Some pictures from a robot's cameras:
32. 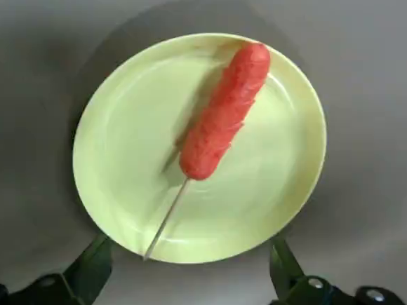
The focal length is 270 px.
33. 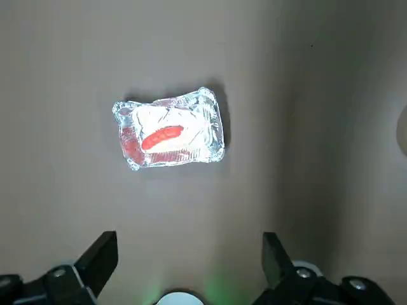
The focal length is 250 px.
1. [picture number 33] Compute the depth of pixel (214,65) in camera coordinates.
52.6 centimetres
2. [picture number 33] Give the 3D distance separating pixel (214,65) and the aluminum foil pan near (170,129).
16.8 centimetres
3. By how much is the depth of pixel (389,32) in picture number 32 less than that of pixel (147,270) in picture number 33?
48.3 centimetres
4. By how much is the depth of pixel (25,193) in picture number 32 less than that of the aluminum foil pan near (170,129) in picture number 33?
35.8 centimetres
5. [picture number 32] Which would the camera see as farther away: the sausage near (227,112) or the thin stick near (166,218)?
the thin stick
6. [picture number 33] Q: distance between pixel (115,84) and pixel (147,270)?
49.6 centimetres
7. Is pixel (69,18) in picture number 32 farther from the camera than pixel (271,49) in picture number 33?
no
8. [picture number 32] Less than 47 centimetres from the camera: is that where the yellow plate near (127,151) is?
yes
